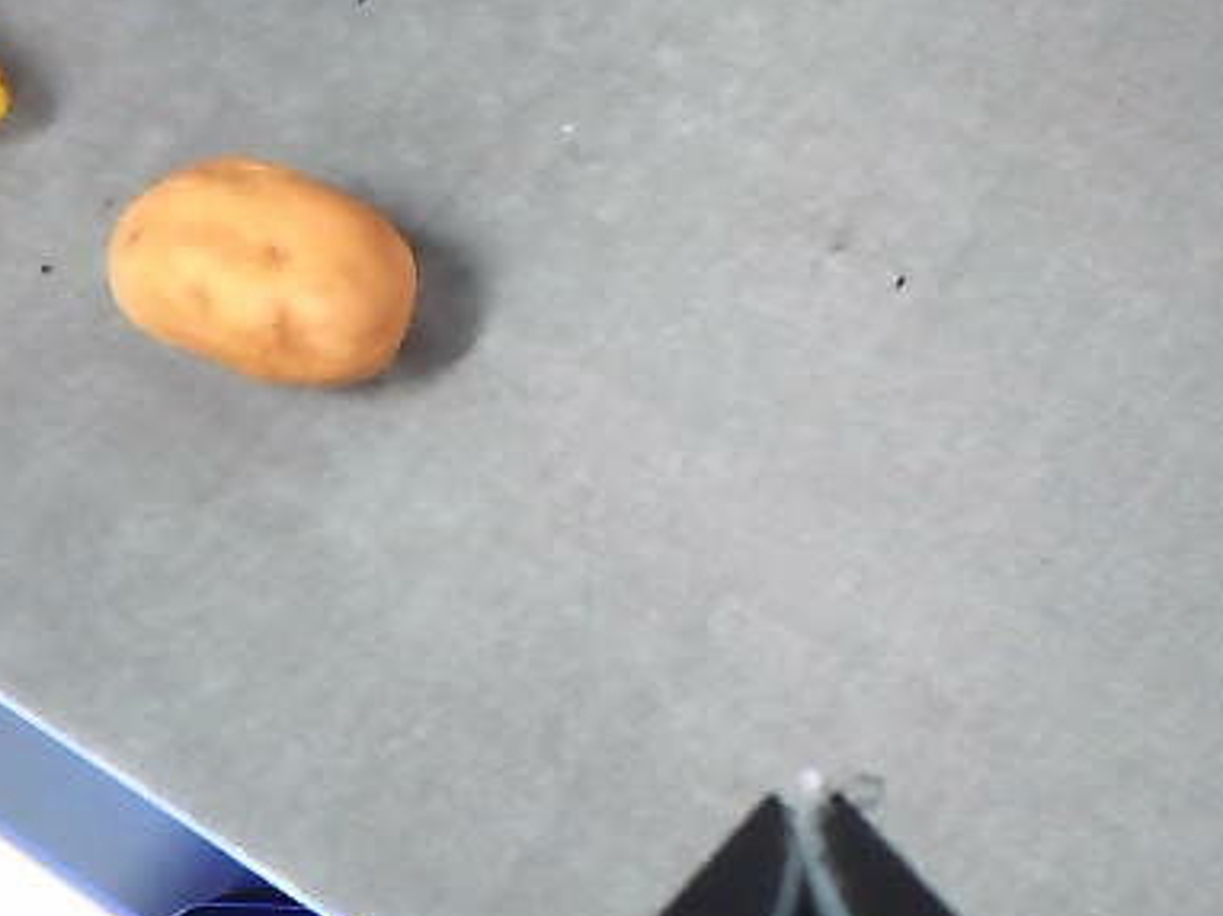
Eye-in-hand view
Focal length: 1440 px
Give the true size of the potato at (248, 264) along its longest axis. [metres] Number only.
Answer: 0.086
Give me the width of the potato at (248, 264), please. [metres] Number only.
Answer: 0.059
Estimate the distance from the camera to the potato at (248, 264). [metres] Number only.
Answer: 0.411
